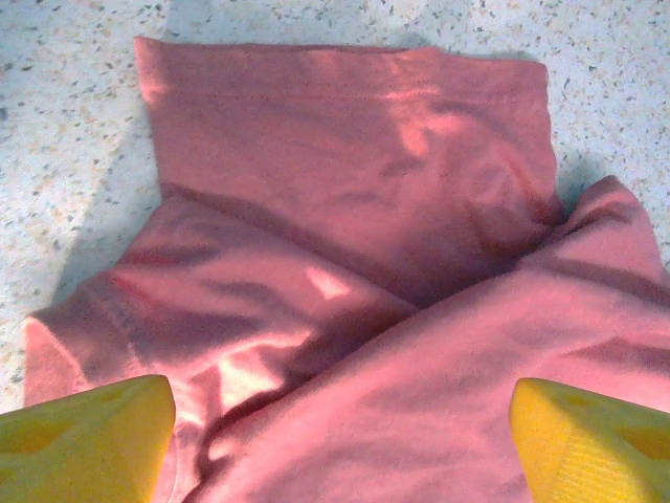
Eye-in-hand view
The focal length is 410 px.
Operator: what depth is the surface at 258,449 at
A. 10.3 centimeters
B. 17.1 centimeters
Robot: B. 17.1 centimeters
Operator: Length of the straight line joining the surface at 347,281 and the surface at 437,269?
A. 8.7 centimeters
B. 3.2 centimeters
C. 5.3 centimeters
Robot: C. 5.3 centimeters
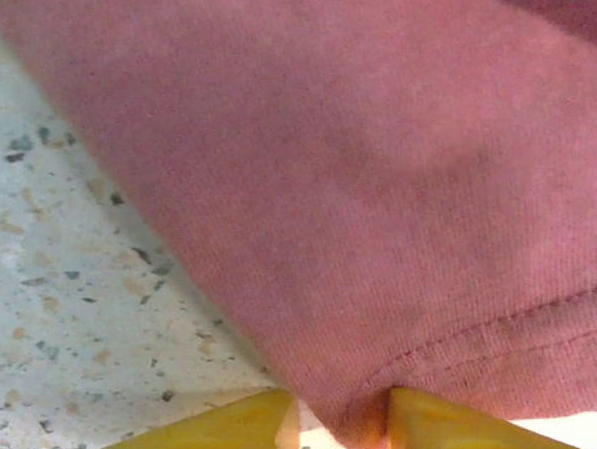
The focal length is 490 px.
Operator: what depth is the surface at 347,123 at
A. 4.7 centimeters
B. 3.2 centimeters
C. 10.3 centimeters
D. 7.0 centimeters
Robot: D. 7.0 centimeters
Operator: Length of the straight line joining the surface at 110,305 and the surface at 9,65?
A. 3.7 centimeters
B. 1.8 centimeters
Robot: A. 3.7 centimeters
